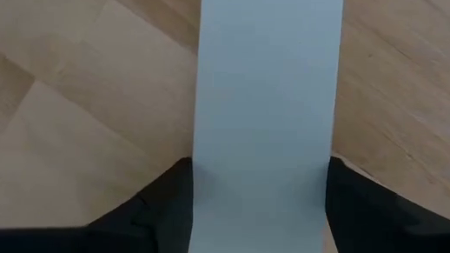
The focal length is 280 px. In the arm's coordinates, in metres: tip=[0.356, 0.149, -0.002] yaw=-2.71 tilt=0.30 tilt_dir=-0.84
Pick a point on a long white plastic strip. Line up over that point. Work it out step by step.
Long white plastic strip: at (273, 1)
Spot straight below the gripper: (256, 167)
Offset right in the picture ≈ 0.005 m
Offset up in the picture ≈ 0.061 m
Picture right, in the arm's axes = (cos(yaw), sin(yaw)) = (cos(-2.71), sin(-2.71)) = (-0.908, -0.418)
Picture up, in the arm's axes = (-sin(yaw), cos(yaw)) = (0.418, -0.908)
Move = offset right × picture right + offset up × picture up = 0.005 × (-0.908, -0.418) + 0.061 × (0.418, -0.908) = (0.021, -0.057) m
Target = tip + move = (0.356, 0.149) + (0.021, -0.057) = (0.377, 0.092) m
Distance to move = √(0.021² + (-0.057)²) = 0.061 m
Lined up before the move (within 0.02 m)? 0.061 ≥ 0.02, so no
